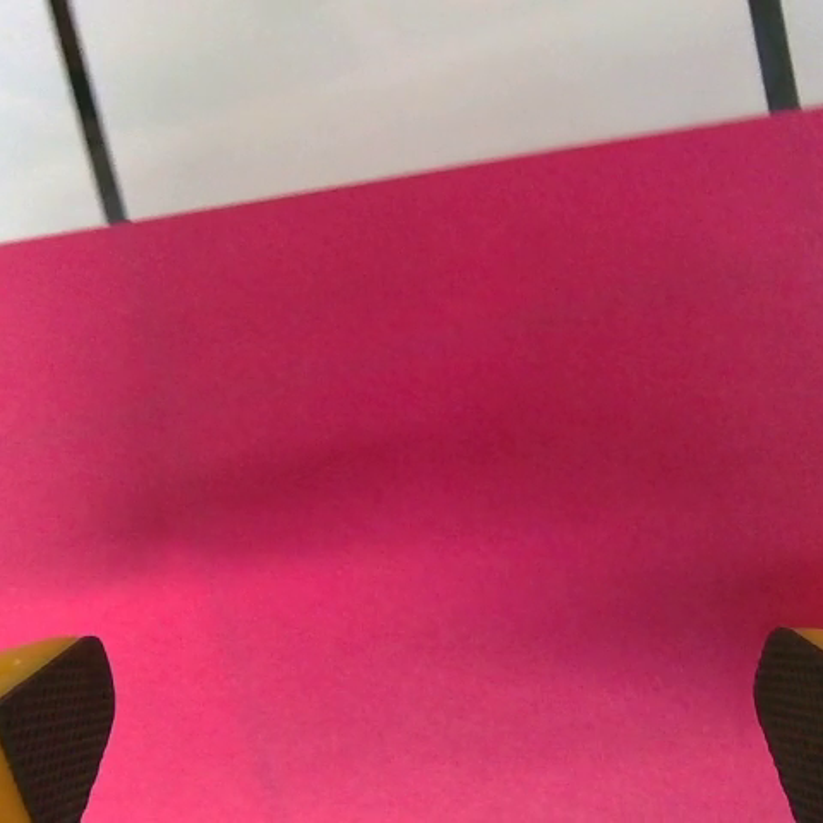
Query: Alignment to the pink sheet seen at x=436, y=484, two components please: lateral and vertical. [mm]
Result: right: 1, up: 16
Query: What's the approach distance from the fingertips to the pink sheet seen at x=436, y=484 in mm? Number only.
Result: 23
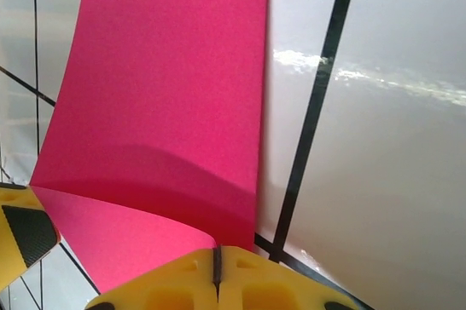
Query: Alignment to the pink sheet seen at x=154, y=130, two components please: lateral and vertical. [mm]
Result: left: 23, up: 20
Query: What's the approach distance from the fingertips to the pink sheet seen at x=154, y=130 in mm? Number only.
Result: 47
